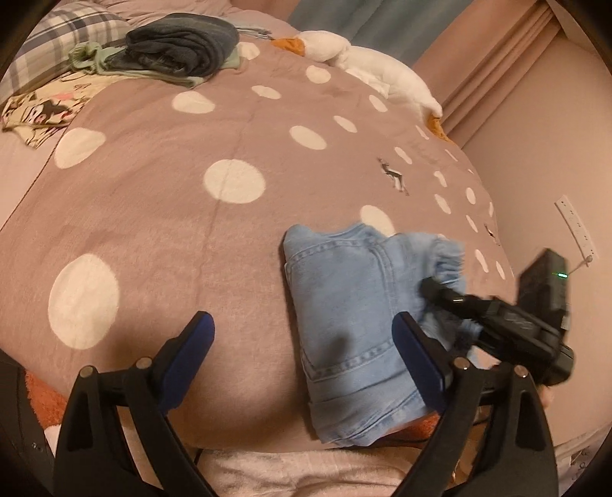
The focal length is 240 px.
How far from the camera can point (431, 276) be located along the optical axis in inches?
7.38

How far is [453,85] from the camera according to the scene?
1031mm

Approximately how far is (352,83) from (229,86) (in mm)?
356

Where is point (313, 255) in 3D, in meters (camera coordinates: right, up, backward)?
(0.005, -0.004, -0.181)

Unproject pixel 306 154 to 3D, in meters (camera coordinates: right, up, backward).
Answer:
(0.000, 0.142, -0.329)

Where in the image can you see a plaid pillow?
[50, 41]

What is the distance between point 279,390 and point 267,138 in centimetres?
30.5

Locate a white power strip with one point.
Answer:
(577, 233)

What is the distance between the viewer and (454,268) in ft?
0.627

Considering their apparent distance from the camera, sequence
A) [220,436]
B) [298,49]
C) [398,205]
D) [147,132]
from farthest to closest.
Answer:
[298,49], [398,205], [147,132], [220,436]

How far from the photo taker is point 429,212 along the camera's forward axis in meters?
0.451

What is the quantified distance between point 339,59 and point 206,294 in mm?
923

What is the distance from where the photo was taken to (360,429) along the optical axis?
115 mm

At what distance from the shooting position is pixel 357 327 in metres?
0.153

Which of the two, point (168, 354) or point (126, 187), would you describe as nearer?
point (168, 354)

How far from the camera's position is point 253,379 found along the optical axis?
141 mm

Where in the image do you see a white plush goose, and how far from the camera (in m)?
(367, 64), 0.651 m

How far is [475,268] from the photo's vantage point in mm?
440

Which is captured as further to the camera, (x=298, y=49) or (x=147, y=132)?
(x=298, y=49)

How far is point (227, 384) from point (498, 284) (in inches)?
27.34

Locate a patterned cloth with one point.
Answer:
[41, 111]
